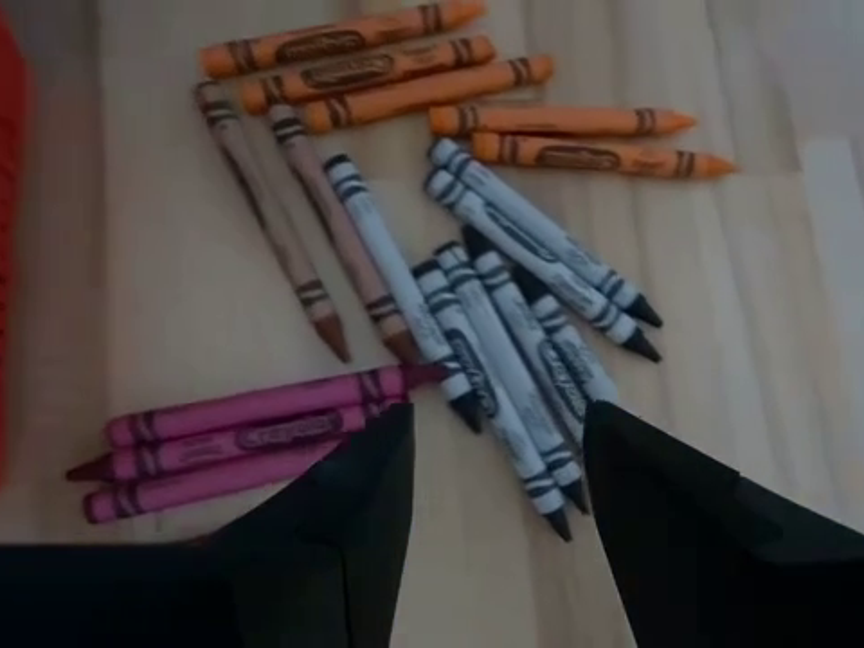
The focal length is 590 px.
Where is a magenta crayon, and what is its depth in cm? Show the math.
Pixel: (276, 404)
Edge pixels: (107, 435), (445, 372)
Size in pixels = √((445 − 107)² + (435 − 372)²) = 344 px
Actual size ≈ 9.1 cm
Depth = focal length × actual size / size in pixels = 590 × 9.1 / 344 = 15.6 cm
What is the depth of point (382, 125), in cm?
18.4
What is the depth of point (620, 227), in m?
0.192
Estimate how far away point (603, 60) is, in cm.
20.1
